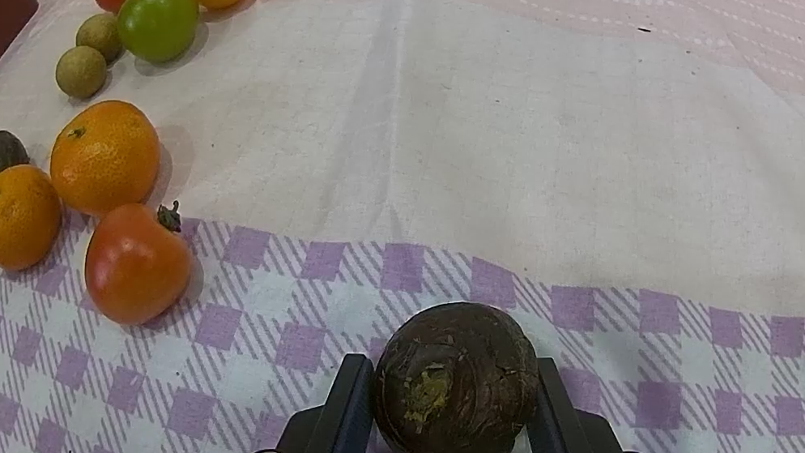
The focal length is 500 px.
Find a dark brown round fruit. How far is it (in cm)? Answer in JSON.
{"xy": [454, 388], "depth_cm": 10.1}
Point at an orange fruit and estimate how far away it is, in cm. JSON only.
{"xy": [104, 162], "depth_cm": 12.8}
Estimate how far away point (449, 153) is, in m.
0.160
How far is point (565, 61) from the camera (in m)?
0.182
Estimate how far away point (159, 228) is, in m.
0.121
